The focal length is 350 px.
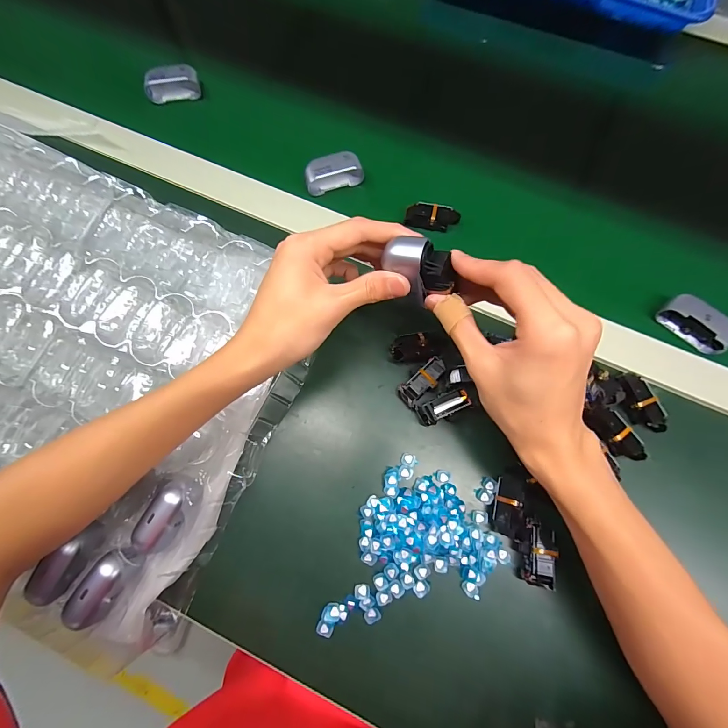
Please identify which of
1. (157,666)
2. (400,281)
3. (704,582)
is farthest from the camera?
(157,666)

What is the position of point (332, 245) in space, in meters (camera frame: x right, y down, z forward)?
(-0.021, -0.077, 0.230)

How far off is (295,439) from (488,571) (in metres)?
0.193

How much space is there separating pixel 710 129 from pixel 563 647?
0.705 metres

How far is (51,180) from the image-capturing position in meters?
0.368

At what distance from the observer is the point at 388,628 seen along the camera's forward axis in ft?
0.900

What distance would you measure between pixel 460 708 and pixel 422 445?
19.4cm

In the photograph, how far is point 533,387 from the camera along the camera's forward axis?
203mm

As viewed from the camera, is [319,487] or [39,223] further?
[39,223]

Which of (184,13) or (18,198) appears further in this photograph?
(184,13)

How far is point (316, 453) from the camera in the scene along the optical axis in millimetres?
313

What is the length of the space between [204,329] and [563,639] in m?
0.403

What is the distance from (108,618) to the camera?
0.856 ft

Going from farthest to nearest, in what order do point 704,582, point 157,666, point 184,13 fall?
point 157,666
point 184,13
point 704,582

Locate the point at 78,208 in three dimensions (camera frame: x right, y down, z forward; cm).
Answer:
(-30.4, -16.5, 36.6)

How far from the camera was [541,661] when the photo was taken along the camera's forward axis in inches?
10.84

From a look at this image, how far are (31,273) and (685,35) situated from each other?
0.793 metres

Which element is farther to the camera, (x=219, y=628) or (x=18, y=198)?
(x=18, y=198)

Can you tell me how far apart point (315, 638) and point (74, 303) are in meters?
0.380

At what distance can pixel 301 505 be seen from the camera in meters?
0.298

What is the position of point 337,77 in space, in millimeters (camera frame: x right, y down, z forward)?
(-46, -483, 602)

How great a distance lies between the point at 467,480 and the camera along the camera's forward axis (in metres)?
0.309

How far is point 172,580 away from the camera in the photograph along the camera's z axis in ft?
0.900
